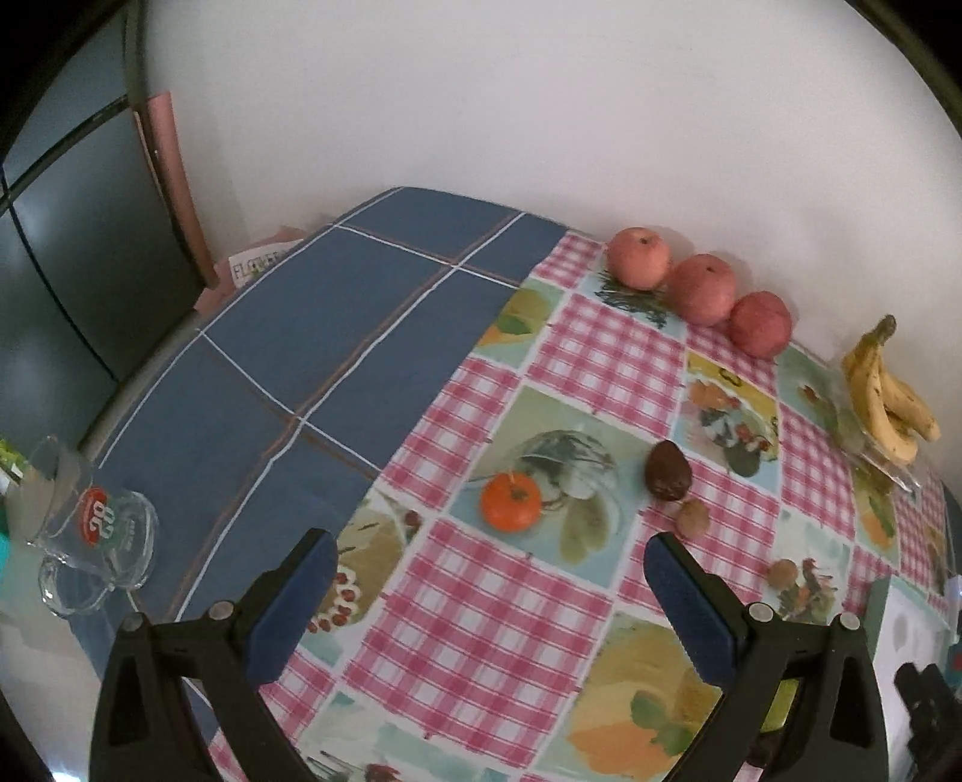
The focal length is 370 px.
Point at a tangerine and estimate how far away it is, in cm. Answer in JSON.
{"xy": [511, 501], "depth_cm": 20.3}
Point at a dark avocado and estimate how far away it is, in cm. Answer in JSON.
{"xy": [668, 471], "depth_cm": 21.9}
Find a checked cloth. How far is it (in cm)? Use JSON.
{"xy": [481, 602], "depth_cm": 19.7}
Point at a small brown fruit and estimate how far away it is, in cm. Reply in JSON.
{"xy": [693, 518], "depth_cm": 20.8}
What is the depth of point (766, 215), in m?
0.276
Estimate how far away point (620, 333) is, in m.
0.313
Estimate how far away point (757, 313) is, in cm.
29.0
